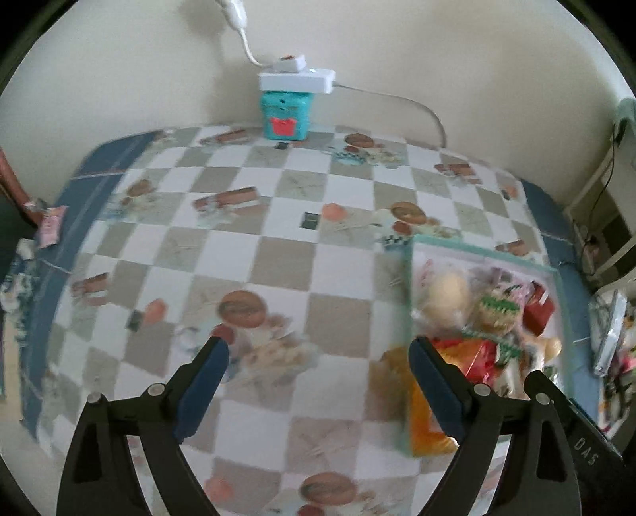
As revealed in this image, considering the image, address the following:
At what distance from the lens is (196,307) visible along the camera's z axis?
0.235 metres

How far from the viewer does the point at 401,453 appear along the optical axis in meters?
0.178

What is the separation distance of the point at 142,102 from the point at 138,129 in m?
0.081

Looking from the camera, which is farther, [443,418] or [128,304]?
[128,304]

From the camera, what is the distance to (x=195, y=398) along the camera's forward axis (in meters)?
0.072

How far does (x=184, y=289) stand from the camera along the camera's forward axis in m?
0.244

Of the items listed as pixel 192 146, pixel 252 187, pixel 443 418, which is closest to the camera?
pixel 443 418

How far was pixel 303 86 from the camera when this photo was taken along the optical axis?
0.939 feet

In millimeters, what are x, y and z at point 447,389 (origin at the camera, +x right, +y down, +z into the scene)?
(46, 41, 70)

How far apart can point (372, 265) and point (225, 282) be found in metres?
0.163

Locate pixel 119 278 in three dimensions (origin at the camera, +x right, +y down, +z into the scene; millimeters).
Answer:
(-257, 7, 243)

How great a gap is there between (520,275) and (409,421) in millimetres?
281

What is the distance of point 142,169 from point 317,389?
0.463 metres

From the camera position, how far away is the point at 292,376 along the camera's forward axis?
21.2 cm

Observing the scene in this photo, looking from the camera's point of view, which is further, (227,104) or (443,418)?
(227,104)

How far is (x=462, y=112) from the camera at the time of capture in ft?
1.069

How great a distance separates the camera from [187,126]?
0.397 m

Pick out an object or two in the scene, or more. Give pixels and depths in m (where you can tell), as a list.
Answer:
- tray (410, 318)
- cookie pack (497, 314): 0.179 m
